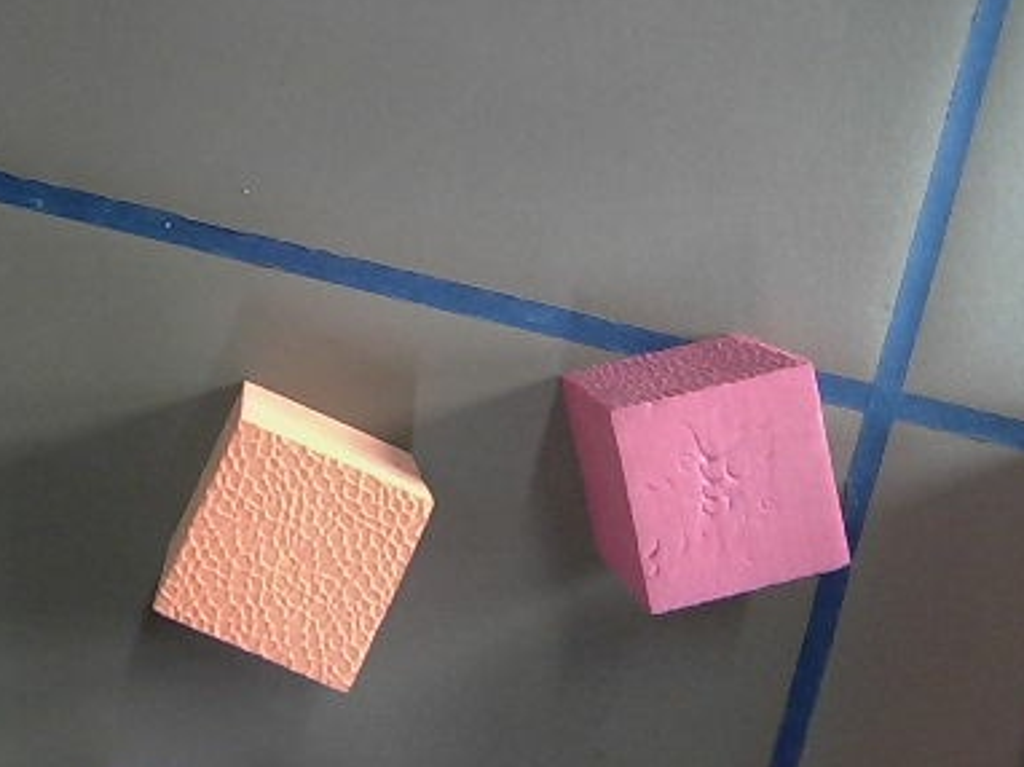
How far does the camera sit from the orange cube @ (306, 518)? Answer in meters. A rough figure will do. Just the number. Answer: 0.35
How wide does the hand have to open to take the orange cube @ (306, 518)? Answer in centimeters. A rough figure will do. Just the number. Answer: 6
